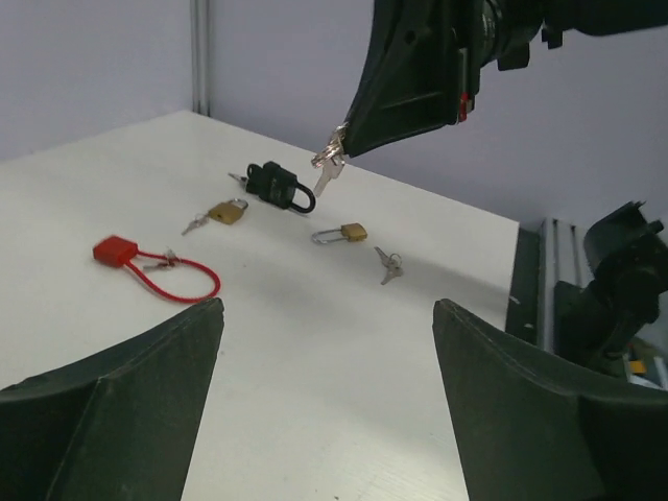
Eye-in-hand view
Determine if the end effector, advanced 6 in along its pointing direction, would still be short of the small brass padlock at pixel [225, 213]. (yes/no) yes
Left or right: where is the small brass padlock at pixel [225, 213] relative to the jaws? left
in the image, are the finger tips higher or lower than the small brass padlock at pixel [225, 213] lower
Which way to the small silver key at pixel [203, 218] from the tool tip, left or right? left
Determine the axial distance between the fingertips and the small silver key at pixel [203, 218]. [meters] 0.295 m
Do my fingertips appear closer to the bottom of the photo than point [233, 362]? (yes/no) no
